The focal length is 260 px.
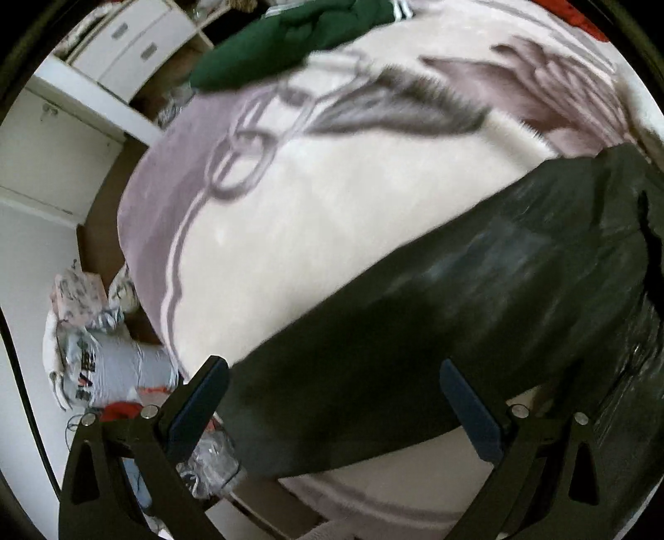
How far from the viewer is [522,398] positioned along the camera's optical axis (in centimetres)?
13.6

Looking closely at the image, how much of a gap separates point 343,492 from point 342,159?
29.2 centimetres

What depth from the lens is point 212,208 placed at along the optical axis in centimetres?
24.5

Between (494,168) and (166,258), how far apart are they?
358 millimetres

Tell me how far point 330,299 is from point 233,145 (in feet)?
0.74

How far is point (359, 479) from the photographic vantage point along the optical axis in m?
0.17

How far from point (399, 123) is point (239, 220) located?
177 millimetres

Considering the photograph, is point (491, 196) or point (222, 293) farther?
point (222, 293)

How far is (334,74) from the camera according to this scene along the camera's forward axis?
0.786 feet

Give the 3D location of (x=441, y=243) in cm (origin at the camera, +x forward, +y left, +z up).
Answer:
(16.7, -7.3, 2.9)

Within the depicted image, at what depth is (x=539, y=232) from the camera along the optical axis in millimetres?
145

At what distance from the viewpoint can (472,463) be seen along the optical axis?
0.14 meters

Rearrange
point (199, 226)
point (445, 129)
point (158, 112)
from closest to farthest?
point (445, 129) → point (199, 226) → point (158, 112)

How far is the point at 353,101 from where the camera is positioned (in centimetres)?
21.8

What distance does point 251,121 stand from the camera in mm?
257

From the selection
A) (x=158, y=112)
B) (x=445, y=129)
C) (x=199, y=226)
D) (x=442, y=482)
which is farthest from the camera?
(x=158, y=112)

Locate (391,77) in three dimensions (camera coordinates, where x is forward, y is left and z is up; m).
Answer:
(0.208, -0.061, 0.228)

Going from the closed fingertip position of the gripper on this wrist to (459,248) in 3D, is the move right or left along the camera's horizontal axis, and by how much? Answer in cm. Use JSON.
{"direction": "right", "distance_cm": 8.5}

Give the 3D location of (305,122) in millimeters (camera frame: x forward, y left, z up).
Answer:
(230, 33, 170)

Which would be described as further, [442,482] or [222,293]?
[222,293]

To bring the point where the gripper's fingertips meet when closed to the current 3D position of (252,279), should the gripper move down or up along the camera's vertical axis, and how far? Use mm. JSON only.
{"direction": "up", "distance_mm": 39}

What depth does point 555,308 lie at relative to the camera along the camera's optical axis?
5.23 inches

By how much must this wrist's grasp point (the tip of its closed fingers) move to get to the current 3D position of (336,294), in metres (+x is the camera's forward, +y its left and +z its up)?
(0.056, 0.000, 0.028)

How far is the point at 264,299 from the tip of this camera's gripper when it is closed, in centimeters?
9.8

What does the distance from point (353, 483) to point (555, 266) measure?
236 millimetres

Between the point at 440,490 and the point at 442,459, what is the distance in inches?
1.19
